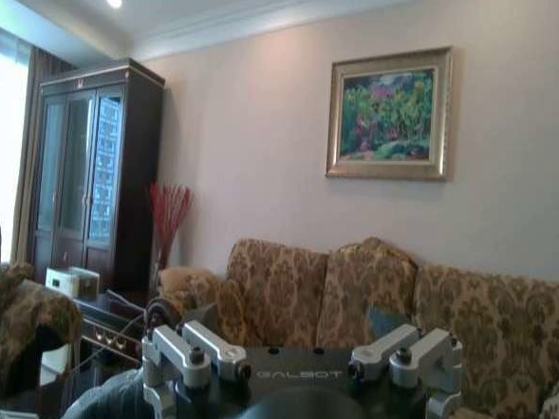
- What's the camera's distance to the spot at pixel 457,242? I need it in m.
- Around 1.92 metres.
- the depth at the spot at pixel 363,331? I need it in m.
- Around 1.78 metres.
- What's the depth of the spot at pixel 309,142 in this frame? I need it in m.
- Around 2.40 metres.
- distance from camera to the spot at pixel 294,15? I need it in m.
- Around 2.55 metres.
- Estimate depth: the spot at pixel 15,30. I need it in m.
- Around 3.09 metres.
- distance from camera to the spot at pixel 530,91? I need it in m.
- Around 1.82 metres.
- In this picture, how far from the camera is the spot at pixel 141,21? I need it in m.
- Around 3.13 metres.
